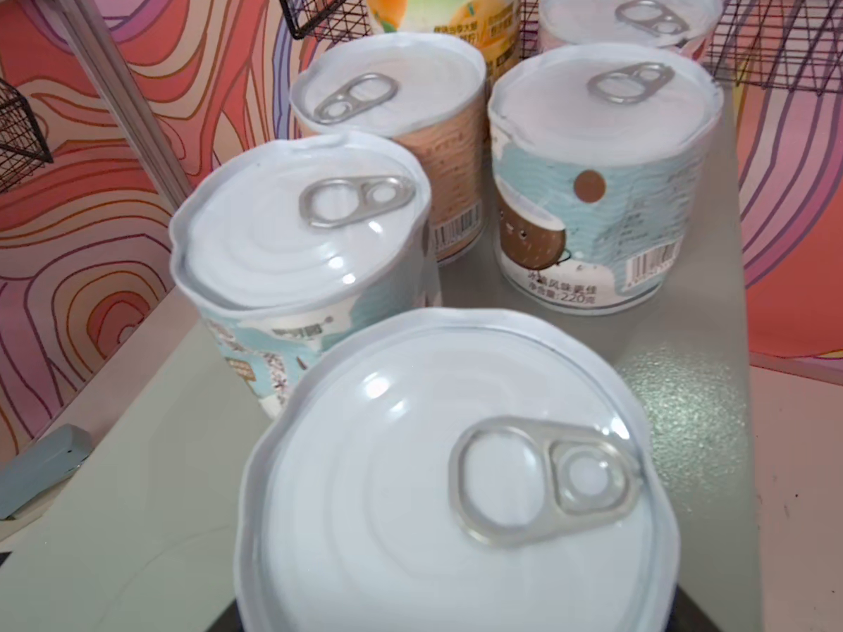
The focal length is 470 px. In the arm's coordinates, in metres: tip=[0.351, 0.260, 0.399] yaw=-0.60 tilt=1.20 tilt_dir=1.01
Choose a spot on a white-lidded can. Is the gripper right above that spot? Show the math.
White-lidded can: at (457, 542)
Going straight down, the gripper lands at: (445, 592)
Gap right in the image ≈ 0.004 m
Gap up in the image ≈ -0.001 m
Image right, in the arm's axes = (cos(yaw), sin(yaw)) = (cos(-0.60), sin(-0.60)) = (0.825, -0.565)
Image up, in the arm's axes = (-sin(yaw), cos(yaw)) = (0.565, 0.825)
Move = gap right × image right + gap up × image up = 0.004 × (0.825, -0.565) + (-0.001) × (0.565, 0.825) = (0.003, -0.003) m
New position = tip + move = (0.351, 0.260) + (0.003, -0.003) = (0.354, 0.257) m
Length of the move = √(0.003² + (-0.003)²) = 0.004 m
Lined up (within 0.02 m)? 0.004 < 0.02, so yes
